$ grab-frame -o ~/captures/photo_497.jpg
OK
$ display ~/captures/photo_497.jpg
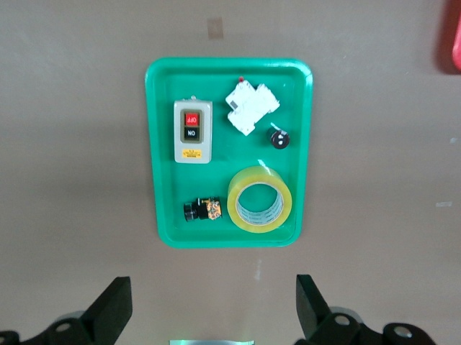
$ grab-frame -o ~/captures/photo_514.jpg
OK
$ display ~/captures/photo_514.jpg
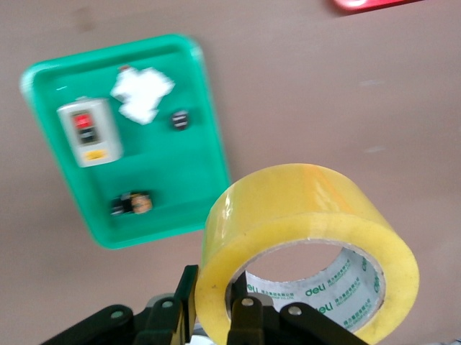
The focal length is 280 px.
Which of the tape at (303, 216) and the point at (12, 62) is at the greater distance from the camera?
The point at (12, 62) is the farther one.
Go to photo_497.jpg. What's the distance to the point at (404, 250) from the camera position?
Depth: 22.4 inches.
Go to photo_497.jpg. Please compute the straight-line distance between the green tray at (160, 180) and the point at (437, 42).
Roughly 20.0 inches.
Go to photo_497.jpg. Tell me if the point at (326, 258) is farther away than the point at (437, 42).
yes
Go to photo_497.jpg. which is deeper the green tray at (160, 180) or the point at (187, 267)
The point at (187, 267) is further away.
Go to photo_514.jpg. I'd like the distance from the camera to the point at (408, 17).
Its depth is about 17.9 inches.
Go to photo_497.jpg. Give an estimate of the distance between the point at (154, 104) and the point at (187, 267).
12.8 inches or so.
